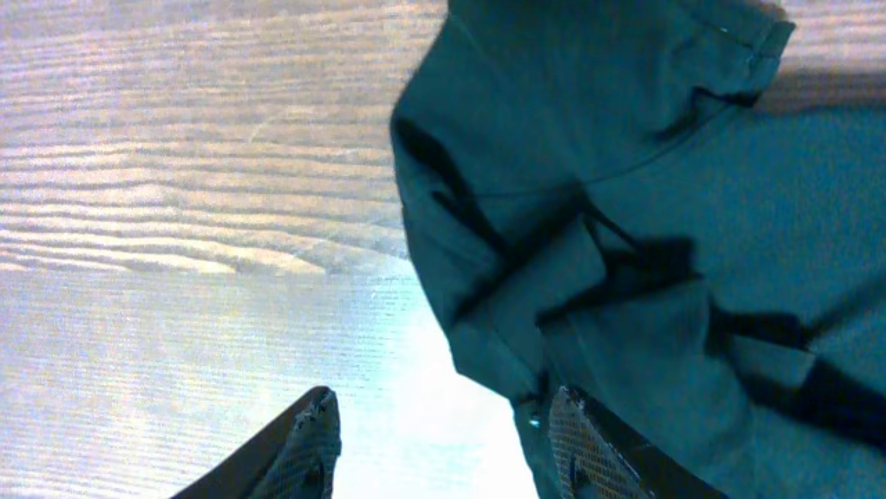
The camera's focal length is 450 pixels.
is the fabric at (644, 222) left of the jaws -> nope
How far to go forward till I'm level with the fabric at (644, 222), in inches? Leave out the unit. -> 5.4
